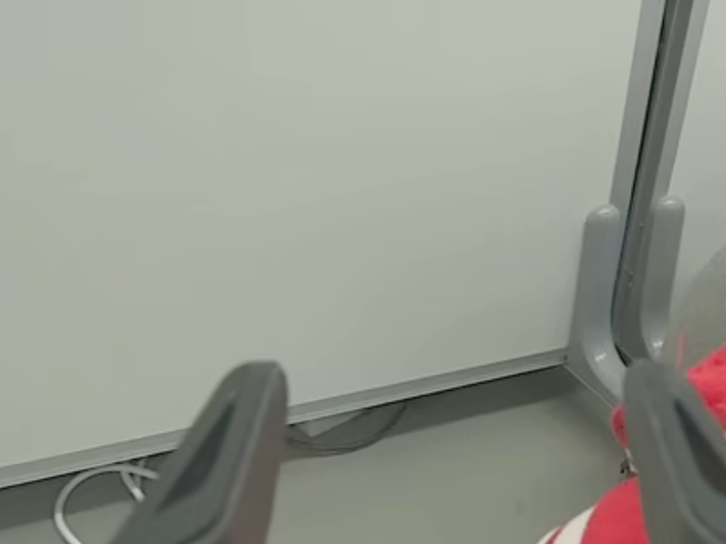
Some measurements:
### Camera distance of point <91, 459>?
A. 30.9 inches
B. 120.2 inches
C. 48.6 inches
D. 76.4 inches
A.

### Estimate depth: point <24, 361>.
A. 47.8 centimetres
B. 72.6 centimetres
B.

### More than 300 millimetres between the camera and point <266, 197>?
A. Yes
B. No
A.

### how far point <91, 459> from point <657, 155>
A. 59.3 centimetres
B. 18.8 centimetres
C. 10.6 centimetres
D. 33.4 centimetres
A.

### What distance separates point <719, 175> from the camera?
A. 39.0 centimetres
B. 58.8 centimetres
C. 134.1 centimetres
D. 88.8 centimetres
D.

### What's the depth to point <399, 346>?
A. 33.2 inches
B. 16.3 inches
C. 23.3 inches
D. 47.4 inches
A.

